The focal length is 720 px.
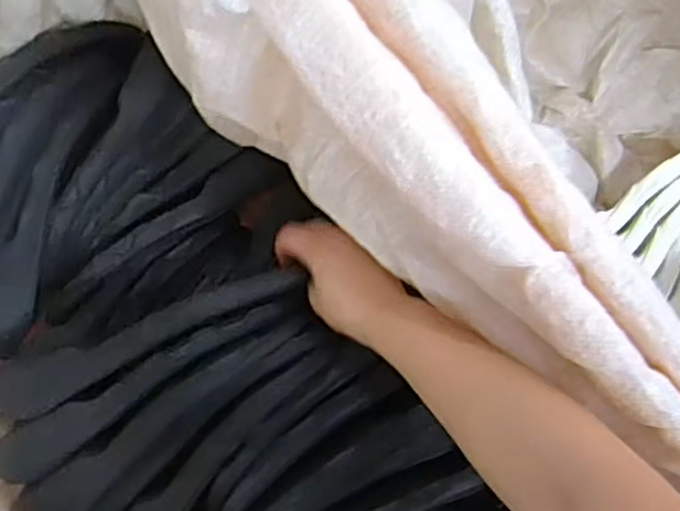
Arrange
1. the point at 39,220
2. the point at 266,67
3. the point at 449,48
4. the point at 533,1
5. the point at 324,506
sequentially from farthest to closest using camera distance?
the point at 533,1, the point at 39,220, the point at 324,506, the point at 266,67, the point at 449,48

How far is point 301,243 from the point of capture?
21.70 inches

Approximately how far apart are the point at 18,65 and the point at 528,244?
502mm

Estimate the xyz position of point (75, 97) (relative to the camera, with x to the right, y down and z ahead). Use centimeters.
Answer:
(-22.8, -13.8, 66.8)

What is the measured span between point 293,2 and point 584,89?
46.2 cm

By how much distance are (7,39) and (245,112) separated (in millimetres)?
284

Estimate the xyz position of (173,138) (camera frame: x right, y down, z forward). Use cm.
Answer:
(-15.0, -10.8, 69.2)

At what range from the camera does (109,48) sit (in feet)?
2.21

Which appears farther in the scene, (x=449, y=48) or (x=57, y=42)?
(x=57, y=42)

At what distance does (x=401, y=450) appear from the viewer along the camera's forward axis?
0.55m

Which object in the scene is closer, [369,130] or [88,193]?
[369,130]

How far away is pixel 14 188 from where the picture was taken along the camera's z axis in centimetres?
66.5

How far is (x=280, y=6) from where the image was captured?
41.0 cm

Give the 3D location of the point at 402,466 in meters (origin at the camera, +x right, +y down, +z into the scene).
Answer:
(0.049, 0.163, 0.548)

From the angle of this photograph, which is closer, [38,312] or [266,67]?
[266,67]

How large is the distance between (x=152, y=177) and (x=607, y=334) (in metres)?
0.46

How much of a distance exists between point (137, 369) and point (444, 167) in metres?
0.30

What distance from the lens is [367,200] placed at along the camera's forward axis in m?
0.51

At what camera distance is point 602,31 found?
0.76 meters

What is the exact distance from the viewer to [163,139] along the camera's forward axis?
0.69 m

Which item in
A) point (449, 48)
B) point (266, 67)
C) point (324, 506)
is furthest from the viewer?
point (324, 506)

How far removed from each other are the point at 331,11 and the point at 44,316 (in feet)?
1.39

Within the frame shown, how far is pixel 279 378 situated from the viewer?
569mm
